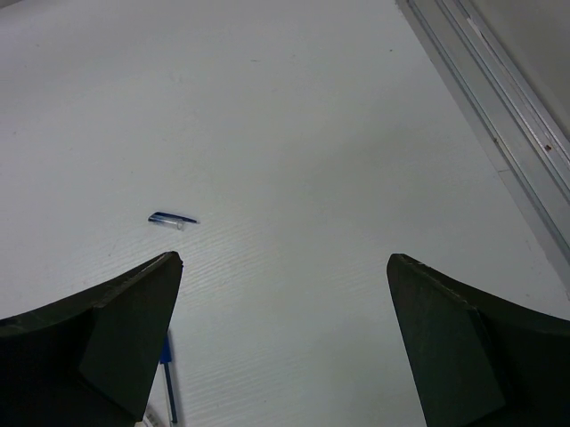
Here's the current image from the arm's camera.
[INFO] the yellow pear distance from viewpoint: not in this picture
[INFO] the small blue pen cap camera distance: 35.5 cm
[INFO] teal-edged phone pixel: not in this picture
